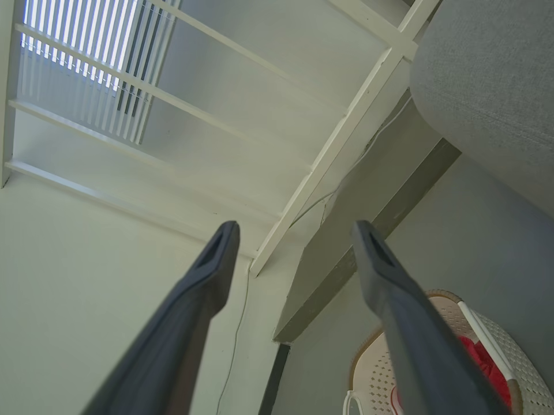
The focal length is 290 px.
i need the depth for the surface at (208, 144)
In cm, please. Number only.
106.8
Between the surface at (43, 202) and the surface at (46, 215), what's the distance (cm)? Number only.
4.4
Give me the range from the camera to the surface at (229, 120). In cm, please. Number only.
102.5
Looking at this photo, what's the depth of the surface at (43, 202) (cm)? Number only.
91.0
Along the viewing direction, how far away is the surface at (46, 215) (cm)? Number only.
90.7
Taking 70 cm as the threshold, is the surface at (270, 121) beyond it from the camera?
yes
